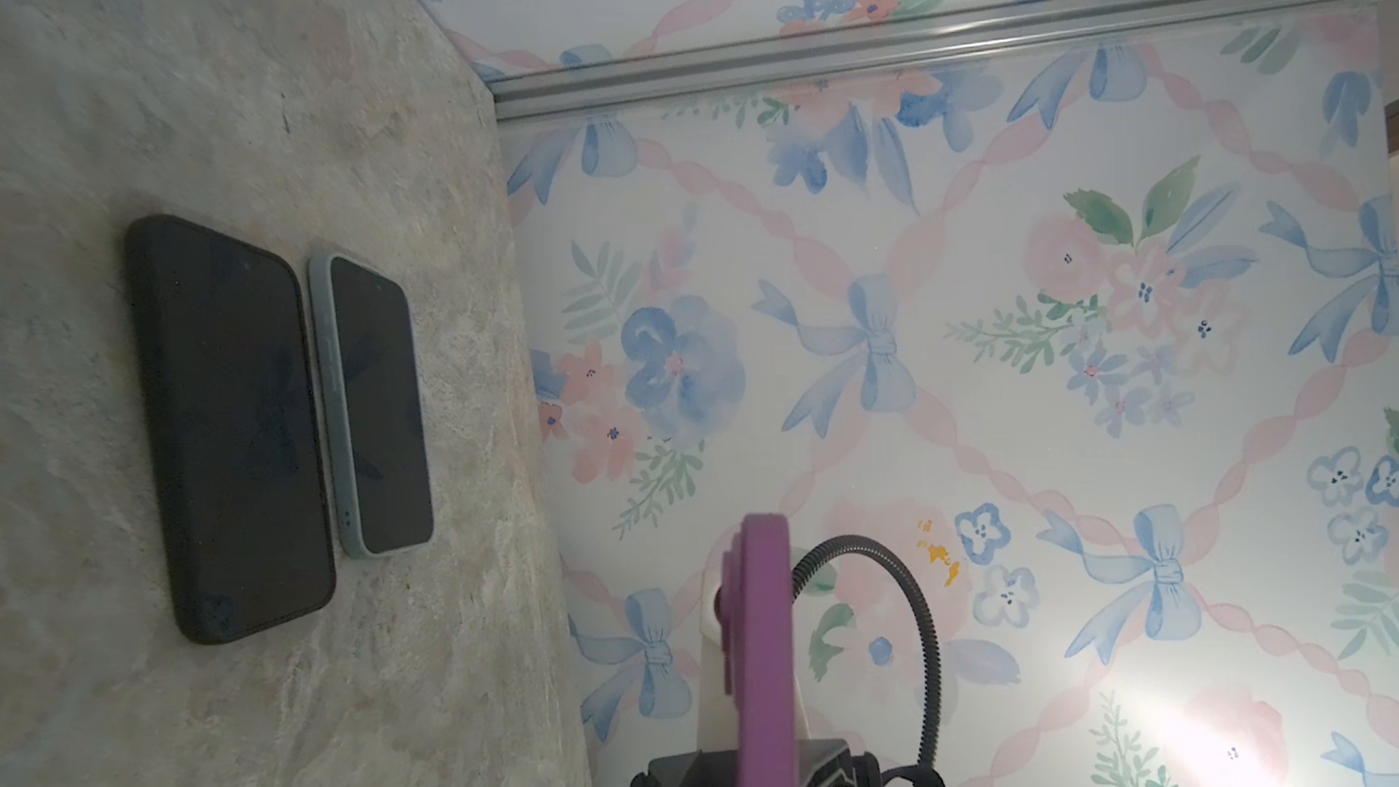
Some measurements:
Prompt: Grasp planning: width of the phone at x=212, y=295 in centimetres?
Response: 6.7 centimetres

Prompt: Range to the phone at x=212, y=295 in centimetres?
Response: 24.9 centimetres

